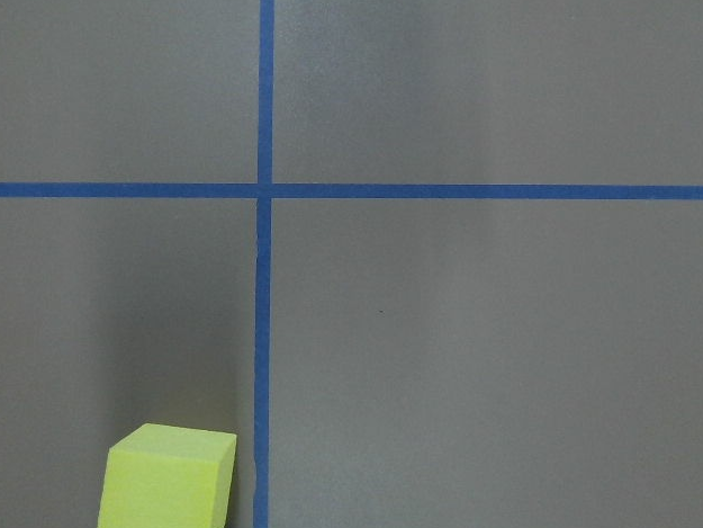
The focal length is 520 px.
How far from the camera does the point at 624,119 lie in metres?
0.372

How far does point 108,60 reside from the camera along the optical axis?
35.9 centimetres

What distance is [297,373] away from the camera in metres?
0.354

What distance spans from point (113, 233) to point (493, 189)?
265 millimetres

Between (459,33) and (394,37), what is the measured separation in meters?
0.047

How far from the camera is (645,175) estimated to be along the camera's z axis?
371 millimetres

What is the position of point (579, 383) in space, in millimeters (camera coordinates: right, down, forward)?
(159, 83, 361)

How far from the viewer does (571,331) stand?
14.29 inches

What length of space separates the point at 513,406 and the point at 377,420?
3.72 inches

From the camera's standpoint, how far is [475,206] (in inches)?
14.36

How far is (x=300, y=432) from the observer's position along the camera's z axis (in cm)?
35.2

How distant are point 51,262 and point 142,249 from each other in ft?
0.202

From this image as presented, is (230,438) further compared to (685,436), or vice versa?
(685,436)

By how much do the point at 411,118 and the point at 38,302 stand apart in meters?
0.284

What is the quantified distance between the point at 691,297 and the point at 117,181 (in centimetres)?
40.9

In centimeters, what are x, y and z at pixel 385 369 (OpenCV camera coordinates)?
(2.3, 7.3, 35.6)

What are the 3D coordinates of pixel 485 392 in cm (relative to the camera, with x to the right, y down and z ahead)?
(9.2, 8.8, 35.8)

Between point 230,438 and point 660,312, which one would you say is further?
point 660,312

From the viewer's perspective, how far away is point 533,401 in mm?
359

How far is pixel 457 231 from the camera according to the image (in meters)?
0.363
